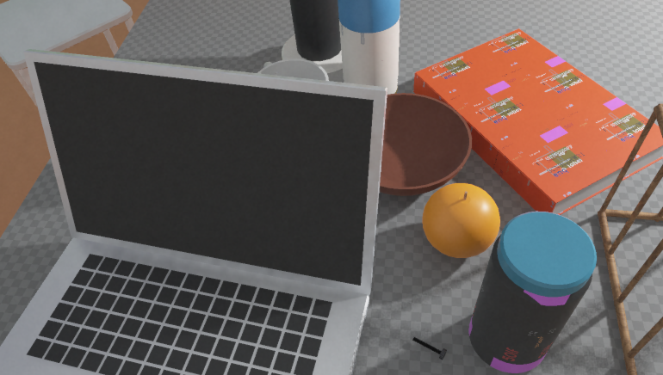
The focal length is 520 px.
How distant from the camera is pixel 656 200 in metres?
0.550

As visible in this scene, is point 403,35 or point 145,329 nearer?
point 145,329

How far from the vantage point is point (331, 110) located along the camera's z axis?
0.415 metres

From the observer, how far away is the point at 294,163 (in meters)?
0.446

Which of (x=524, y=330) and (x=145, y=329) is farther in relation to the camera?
(x=145, y=329)

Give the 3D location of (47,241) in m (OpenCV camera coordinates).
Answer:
(-0.314, 0.060, 0.576)

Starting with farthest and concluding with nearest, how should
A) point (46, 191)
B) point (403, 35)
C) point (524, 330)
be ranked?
point (403, 35)
point (46, 191)
point (524, 330)

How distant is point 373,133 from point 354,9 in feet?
0.667

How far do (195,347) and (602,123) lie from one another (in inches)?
19.37

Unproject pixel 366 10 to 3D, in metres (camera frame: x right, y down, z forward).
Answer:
(0.037, -0.187, 0.552)

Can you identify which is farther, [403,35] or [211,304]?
[403,35]

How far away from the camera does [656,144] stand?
557 mm

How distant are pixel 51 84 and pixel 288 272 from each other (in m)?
0.279

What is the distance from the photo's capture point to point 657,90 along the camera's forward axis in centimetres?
65.5

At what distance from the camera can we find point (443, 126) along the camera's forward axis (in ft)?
1.997

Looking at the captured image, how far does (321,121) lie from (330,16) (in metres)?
0.274

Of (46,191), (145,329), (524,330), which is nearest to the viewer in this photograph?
(524,330)

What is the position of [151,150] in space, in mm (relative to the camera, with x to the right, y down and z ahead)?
(-166, -34, 480)

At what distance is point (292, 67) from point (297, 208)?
0.219 metres

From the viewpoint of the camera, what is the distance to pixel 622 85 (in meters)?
0.666

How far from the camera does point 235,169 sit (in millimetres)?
465

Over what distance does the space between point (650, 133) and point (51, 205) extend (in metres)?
0.682

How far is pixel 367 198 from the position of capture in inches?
17.48
